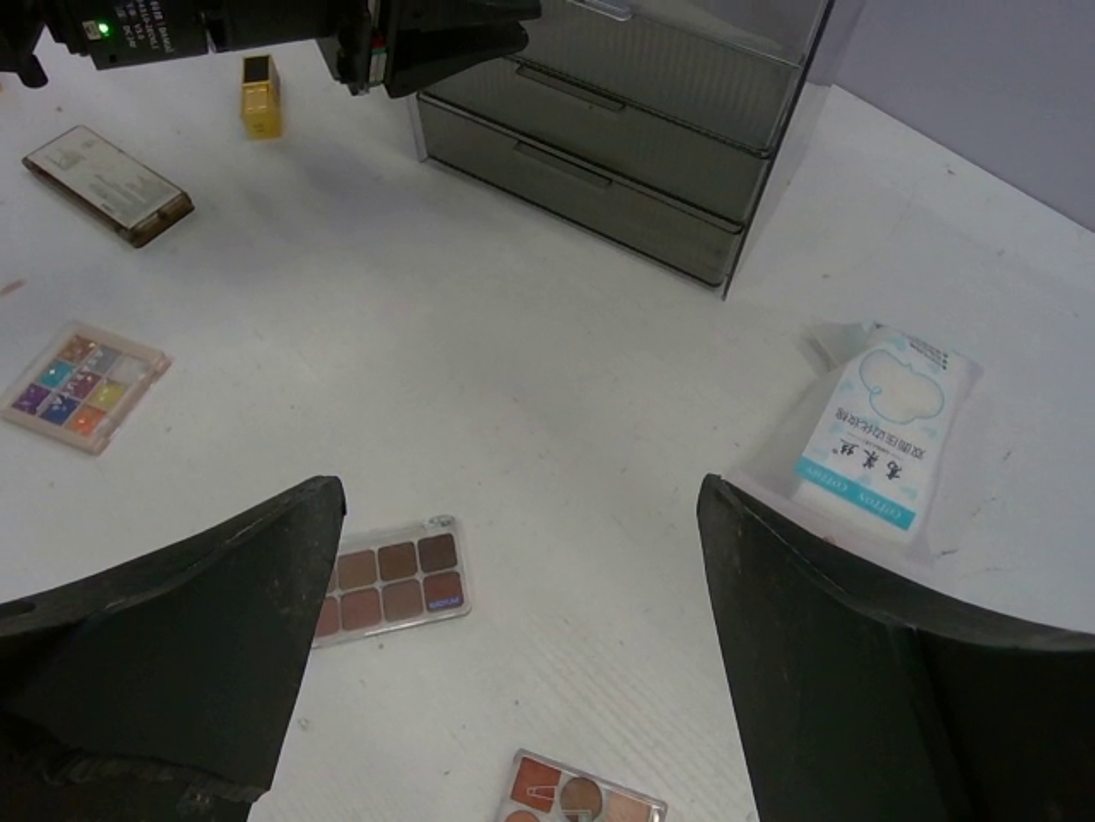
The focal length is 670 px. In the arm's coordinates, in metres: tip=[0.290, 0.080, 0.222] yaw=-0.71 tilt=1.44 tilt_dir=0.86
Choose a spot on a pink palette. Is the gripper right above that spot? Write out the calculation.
Pink palette: at (93, 375)
Where the gripper would land: (521, 678)
Offset right in the picture ~ -0.265 m
Offset up in the picture ~ 0.168 m
Picture right, in the arm's axes = (cos(yaw), sin(yaw)) = (cos(-0.71), sin(-0.71)) = (0.758, -0.652)
Picture up, in the arm's axes = (-sin(yaw), cos(yaw)) = (0.652, 0.758)
Move = offset right * picture right + offset up * picture up = -0.265 * (0.758, -0.652) + 0.168 * (0.652, 0.758) = (-0.091, 0.300) m
Goal = tip + move = (0.290, 0.080) + (-0.091, 0.300) = (0.199, 0.380) m
Distance to move = sqrt((-0.091)**2 + 0.300**2) = 0.313 m
Lined up (within 0.02 m)? 0.313 >= 0.02, so no
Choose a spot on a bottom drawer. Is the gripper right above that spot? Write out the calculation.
Bottom drawer: at (652, 223)
Where the gripper would land: (521, 678)
Offset right in the picture ~ 0.077 m
Offset up in the picture ~ 0.271 m
Picture right, in the arm's axes = (cos(yaw), sin(yaw)) = (cos(-0.71), sin(-0.71)) = (0.758, -0.652)
Picture up, in the arm's axes = (-sin(yaw), cos(yaw)) = (0.652, 0.758)
Move = offset right * picture right + offset up * picture up = 0.077 * (0.758, -0.652) + 0.271 * (0.652, 0.758) = (0.235, 0.155) m
Goal = tip + move = (0.290, 0.080) + (0.235, 0.155) = (0.525, 0.235) m
Distance to move = sqrt(0.235**2 + 0.155**2) = 0.282 m
Lined up (within 0.02 m)? 0.282 >= 0.02, so no
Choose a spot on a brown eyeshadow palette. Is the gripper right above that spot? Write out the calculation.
Brown eyeshadow palette: at (401, 577)
Where the gripper would land: (521, 678)
Offset right in the picture ~ -0.063 m
Offset up in the picture ~ 0.047 m
Picture right, in the arm's axes = (cos(yaw), sin(yaw)) = (cos(-0.71), sin(-0.71)) = (0.758, -0.652)
Picture up, in the arm's axes = (-sin(yaw), cos(yaw)) = (0.652, 0.758)
Move = offset right * picture right + offset up * picture up = -0.063 * (0.758, -0.652) + 0.047 * (0.652, 0.758) = (-0.017, 0.077) m
Goal = tip + move = (0.290, 0.080) + (-0.017, 0.077) = (0.273, 0.157) m
Distance to move = sqrt((-0.017)**2 + 0.077**2) = 0.079 m
Lined up (within 0.02 m)? 0.079 >= 0.02, so no
